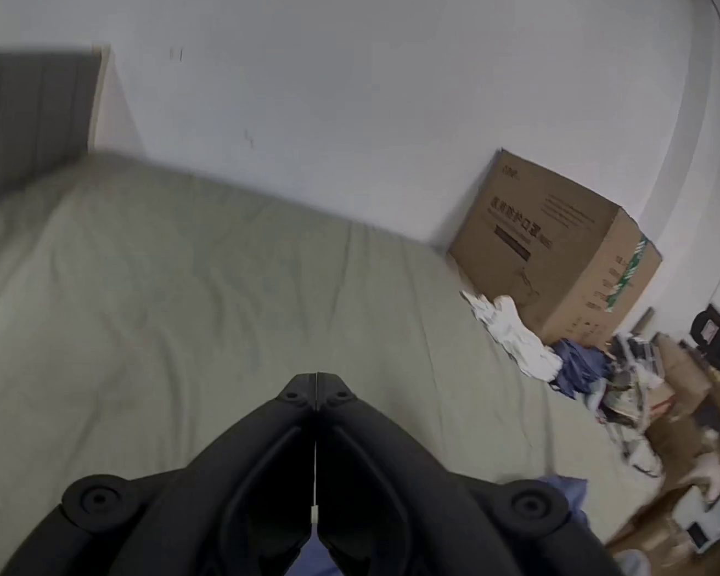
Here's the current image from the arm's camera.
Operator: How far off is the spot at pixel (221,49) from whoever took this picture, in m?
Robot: 0.712 m
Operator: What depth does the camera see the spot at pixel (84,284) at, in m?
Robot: 0.362 m
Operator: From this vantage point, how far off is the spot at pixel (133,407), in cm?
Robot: 28.3 cm
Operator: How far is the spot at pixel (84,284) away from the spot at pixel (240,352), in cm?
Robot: 28.0 cm
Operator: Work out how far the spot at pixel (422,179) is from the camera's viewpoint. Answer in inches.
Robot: 44.6 in
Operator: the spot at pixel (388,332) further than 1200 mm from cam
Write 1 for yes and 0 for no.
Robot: 0
